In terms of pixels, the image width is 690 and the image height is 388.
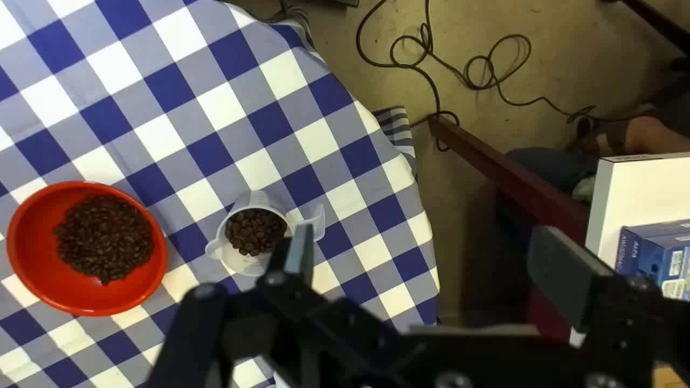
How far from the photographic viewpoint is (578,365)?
0.078m

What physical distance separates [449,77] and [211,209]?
1.014 m

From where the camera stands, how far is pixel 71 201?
1.529ft

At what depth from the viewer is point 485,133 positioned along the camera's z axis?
4.440 feet

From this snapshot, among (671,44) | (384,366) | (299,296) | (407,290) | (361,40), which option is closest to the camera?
(384,366)

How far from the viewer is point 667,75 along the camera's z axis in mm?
1362

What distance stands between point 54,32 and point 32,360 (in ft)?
1.402

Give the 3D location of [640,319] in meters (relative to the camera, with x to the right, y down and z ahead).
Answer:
(0.070, 0.030, 0.093)

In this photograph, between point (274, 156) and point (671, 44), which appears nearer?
point (274, 156)

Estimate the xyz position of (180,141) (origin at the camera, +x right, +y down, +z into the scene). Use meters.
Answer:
(-0.197, -0.063, 0.473)

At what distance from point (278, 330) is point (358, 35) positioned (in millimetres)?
1217

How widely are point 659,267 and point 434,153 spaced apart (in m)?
0.906

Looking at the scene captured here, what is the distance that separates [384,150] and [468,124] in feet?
3.034

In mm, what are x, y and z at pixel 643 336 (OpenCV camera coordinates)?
(66, 32, 88)

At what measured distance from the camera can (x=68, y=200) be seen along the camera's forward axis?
462mm

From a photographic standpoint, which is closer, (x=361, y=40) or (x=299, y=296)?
(x=299, y=296)

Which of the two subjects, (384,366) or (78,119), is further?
(78,119)

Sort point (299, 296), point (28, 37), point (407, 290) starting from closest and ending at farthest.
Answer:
point (299, 296) < point (28, 37) < point (407, 290)

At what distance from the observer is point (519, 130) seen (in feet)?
4.474

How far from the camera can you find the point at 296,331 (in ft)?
0.323

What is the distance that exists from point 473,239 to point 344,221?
3.458 feet

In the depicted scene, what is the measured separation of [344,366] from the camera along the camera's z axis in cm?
8.5

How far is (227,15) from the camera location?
0.439m
